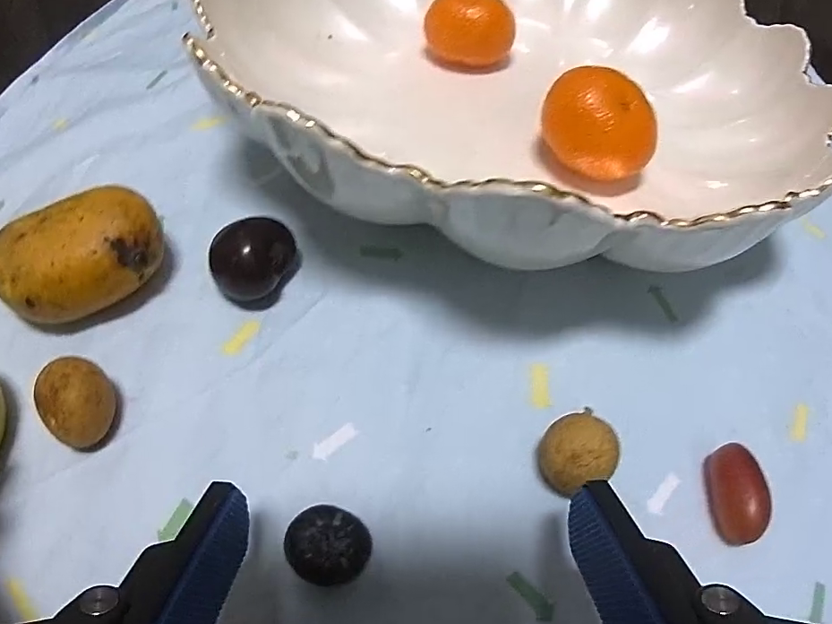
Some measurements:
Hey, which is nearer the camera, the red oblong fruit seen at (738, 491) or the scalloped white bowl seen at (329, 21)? the red oblong fruit
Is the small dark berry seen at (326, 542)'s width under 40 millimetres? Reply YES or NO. YES
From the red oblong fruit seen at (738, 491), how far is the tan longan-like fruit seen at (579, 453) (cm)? 5.2 centimetres
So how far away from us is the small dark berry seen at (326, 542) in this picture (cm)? 12.6 centimetres
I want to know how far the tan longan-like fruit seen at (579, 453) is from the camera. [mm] 133 millimetres
